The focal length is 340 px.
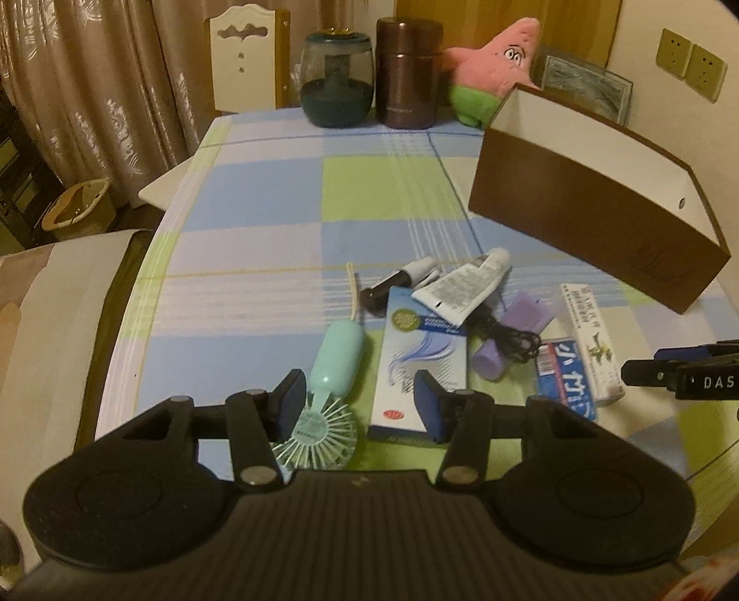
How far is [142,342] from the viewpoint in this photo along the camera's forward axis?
282 mm

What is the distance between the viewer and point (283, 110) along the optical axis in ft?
1.903

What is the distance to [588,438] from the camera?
0.218ft

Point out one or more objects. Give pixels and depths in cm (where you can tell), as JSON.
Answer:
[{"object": "dark glass jar", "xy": [336, 79]}, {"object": "white-and-blue box", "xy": [418, 365]}, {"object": "mint hand fan", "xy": [330, 370], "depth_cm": 24.3}, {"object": "white tube", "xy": [467, 285], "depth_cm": 29.0}, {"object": "pink plush star", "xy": [494, 70], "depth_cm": 44.9}, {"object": "brown canister", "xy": [407, 74], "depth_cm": 46.2}]

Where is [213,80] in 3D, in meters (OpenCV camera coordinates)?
(-0.524, -0.762, 0.984)

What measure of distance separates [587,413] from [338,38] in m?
0.567

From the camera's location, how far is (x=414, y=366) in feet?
0.775

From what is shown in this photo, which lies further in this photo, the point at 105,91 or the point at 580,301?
the point at 105,91

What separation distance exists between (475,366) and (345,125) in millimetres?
444

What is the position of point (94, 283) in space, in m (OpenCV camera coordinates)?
(-0.646, -0.025, 0.660)

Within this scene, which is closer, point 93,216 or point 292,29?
point 292,29

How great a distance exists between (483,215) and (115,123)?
168.8cm

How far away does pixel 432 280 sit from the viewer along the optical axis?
334mm

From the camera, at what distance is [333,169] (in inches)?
17.79

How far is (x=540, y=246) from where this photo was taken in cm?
37.0

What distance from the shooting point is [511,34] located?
43.6cm

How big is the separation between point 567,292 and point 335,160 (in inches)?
13.83

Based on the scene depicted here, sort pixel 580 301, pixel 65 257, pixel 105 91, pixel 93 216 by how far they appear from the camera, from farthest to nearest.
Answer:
1. pixel 93 216
2. pixel 105 91
3. pixel 65 257
4. pixel 580 301
